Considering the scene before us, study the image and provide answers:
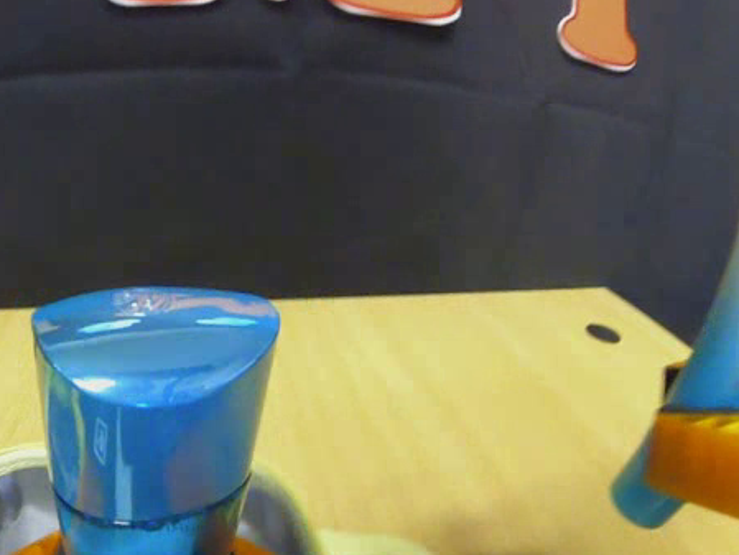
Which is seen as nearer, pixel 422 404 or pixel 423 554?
pixel 423 554

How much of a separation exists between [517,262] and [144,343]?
29.32 inches

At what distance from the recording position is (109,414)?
0.070 m

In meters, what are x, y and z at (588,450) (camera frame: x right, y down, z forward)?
(0.241, 0.182, 0.483)

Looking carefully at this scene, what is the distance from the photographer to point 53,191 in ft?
1.634

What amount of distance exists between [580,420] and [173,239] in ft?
1.705

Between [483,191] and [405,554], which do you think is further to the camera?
[483,191]

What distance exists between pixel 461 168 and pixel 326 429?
1.303 feet

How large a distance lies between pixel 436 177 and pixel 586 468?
412mm

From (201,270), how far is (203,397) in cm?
57.2

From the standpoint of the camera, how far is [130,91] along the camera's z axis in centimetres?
47.5

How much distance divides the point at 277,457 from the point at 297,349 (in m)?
0.189

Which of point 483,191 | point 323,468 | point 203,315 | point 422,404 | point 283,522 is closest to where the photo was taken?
point 203,315

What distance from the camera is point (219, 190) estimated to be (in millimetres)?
569

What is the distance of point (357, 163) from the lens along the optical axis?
61.1cm

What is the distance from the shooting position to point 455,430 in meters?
0.492

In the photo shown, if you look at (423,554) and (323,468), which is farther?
(323,468)

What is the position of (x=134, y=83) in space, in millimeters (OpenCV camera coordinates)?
(-223, -234, 472)

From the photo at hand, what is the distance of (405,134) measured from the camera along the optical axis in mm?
612

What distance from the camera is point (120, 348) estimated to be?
0.079 m

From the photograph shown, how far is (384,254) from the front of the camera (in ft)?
2.267

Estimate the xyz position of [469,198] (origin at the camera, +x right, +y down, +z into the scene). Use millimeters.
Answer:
(139, -115, 690)

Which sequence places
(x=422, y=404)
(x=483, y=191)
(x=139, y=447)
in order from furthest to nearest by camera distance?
(x=483, y=191), (x=422, y=404), (x=139, y=447)
